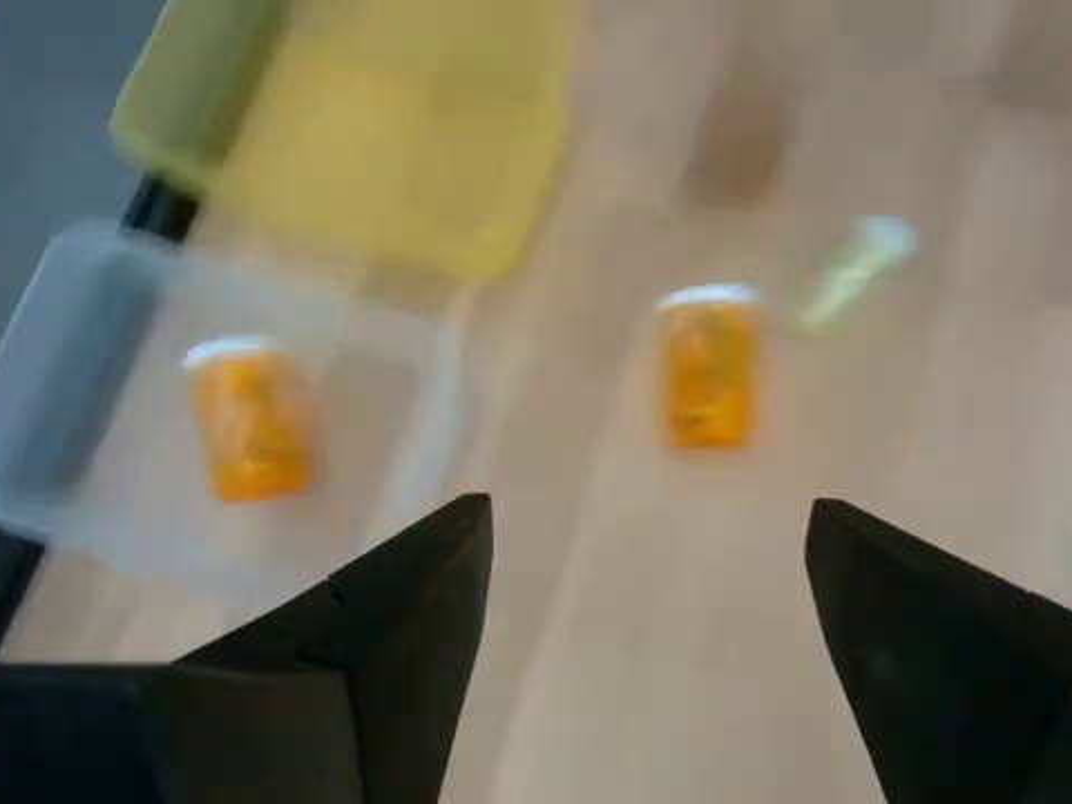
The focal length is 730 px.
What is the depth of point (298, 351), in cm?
35.6
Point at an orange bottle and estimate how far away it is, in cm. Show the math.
Pixel: (251, 398)
Edges: (234, 337), (274, 495)
Size in pixels = sqrt((274 - 234)^2 + (495 - 337)^2) = 163 px
Actual size: about 7.2 cm
Distance = focal length * actual size / size in pixels = 730 * 7.2 / 163 = 32.2 cm
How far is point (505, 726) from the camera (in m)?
0.32
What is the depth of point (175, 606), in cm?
33.2
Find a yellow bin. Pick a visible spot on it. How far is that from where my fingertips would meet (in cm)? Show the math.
Where the fingertips would meet: at (654, 537), depth: about 11.0 cm
Yellow bin: at (360, 119), depth: about 38.0 cm
Forward = object depth - fingertip depth = 38.0 - 11.0 = 27.0 cm
Right of the fingertips: about -12.9 cm
Down from the fingertips: about -17.3 cm
Distance = sqrt(forward^2 + right^2 + down^2) = sqrt(27.0^2 + (-12.9)^2 + (-17.3)^2) = 34.6 cm
